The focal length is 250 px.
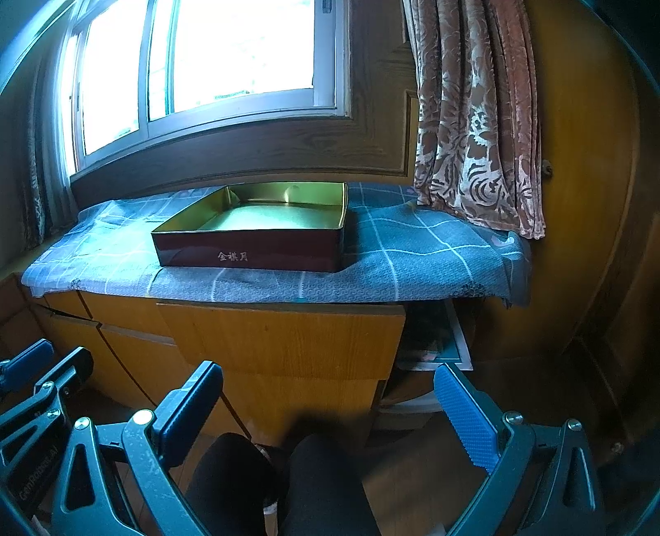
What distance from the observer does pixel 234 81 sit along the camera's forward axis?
1.927ft

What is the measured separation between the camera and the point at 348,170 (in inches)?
25.49

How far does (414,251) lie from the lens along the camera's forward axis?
1.092 feet

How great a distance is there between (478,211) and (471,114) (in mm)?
207

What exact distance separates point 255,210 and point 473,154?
471 mm

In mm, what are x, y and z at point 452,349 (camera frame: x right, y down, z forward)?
(292, 155, 534)

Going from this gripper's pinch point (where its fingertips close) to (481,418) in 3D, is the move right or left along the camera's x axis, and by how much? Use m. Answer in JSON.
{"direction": "right", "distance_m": 0.052}

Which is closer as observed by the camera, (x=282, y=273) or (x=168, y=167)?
(x=282, y=273)

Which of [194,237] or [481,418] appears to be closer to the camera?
[481,418]

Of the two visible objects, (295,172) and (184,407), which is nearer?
(184,407)

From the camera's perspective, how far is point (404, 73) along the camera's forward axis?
0.462 metres

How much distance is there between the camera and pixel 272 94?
1.956 ft

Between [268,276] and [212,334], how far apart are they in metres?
0.112

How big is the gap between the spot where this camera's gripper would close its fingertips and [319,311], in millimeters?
146

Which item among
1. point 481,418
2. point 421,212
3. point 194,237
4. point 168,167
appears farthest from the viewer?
point 168,167

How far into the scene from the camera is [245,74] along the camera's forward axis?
573mm

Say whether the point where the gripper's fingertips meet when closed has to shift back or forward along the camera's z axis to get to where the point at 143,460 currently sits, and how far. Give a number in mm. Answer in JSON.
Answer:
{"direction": "back", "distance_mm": 87}

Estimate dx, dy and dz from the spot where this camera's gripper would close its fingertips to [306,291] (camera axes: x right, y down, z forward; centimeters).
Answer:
(-2.5, -2.8, 14.2)

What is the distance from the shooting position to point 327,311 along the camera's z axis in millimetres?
276

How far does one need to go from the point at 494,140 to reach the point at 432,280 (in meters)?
0.326

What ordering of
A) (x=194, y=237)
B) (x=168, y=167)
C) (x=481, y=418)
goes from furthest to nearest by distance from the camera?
(x=168, y=167) → (x=194, y=237) → (x=481, y=418)

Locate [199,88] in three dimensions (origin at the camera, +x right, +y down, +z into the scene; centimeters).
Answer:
(-44.6, -67.1, 60.0)

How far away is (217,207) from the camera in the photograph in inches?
19.57

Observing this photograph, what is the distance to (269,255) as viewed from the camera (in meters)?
0.290

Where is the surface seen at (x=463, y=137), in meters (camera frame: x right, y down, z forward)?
(0.282, -0.304, 0.415)

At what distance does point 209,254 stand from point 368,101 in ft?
1.803

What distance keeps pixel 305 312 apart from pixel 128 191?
0.953 m
